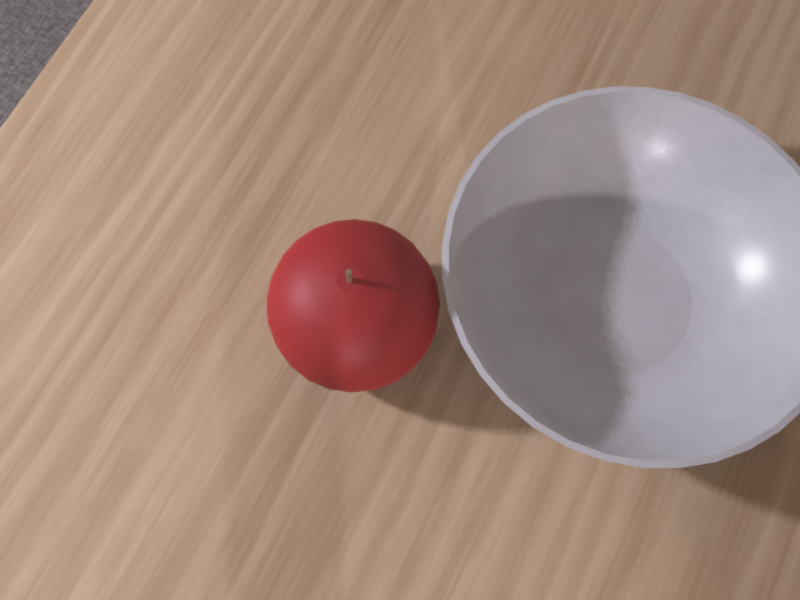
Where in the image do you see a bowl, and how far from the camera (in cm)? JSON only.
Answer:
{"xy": [632, 276], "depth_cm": 43.1}

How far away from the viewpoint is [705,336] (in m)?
0.421

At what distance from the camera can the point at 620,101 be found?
412 millimetres

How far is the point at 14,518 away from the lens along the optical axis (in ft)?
1.304

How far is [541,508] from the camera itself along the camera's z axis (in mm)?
401

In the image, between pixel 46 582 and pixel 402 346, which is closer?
pixel 402 346

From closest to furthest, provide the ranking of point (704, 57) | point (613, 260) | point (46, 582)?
point (46, 582) < point (613, 260) < point (704, 57)

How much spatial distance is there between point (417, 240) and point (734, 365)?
0.539ft

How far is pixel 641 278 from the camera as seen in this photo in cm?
43.1

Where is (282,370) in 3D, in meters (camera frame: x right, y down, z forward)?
(-0.057, 0.034, 0.420)

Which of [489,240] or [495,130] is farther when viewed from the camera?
[495,130]

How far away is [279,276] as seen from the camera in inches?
14.66

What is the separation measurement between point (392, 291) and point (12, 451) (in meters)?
0.200

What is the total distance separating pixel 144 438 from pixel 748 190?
31.3cm

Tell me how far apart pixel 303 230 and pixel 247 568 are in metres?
0.167

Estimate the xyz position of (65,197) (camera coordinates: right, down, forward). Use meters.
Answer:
(-0.173, -0.053, 0.447)

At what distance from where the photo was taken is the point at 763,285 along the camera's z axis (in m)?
0.413

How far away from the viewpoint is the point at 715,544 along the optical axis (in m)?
0.396
